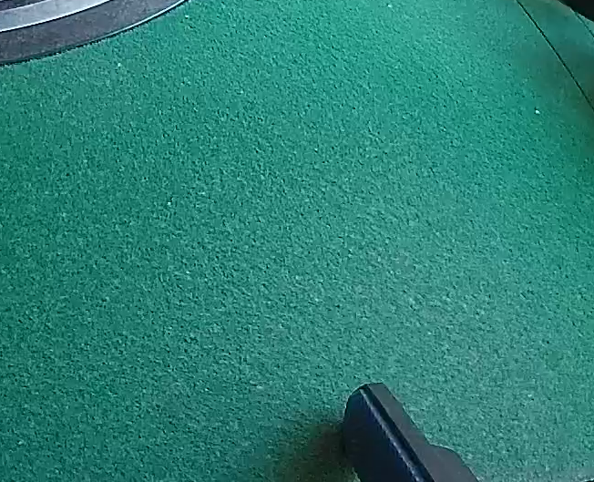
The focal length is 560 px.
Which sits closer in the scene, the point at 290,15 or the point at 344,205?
the point at 344,205

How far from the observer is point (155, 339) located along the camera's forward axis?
12.4 cm

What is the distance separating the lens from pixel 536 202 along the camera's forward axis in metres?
0.178

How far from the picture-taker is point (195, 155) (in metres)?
0.157

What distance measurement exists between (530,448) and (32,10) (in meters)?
0.216

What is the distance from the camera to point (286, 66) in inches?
7.38

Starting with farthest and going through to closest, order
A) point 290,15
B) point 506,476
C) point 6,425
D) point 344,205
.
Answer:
point 290,15 > point 344,205 > point 506,476 > point 6,425

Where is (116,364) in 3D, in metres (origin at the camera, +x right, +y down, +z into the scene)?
(-0.039, 0.028, 0.118)

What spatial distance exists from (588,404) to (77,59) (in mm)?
192

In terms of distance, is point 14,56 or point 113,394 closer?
point 113,394

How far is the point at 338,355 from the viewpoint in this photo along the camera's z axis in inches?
5.22

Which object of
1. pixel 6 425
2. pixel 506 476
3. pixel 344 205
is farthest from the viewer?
pixel 344 205

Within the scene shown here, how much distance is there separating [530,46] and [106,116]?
0.195 meters

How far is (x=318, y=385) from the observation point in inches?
5.01

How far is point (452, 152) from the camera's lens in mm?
182

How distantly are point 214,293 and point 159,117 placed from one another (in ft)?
0.199

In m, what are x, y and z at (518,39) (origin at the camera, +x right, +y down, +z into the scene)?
(0.109, -0.091, 0.238)

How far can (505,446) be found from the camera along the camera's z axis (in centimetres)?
12.9

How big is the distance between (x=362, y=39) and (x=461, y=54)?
45 millimetres

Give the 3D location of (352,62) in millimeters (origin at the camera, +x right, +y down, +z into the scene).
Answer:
(22, -63, 197)

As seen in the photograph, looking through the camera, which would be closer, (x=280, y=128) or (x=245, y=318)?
(x=245, y=318)

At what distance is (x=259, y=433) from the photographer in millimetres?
118
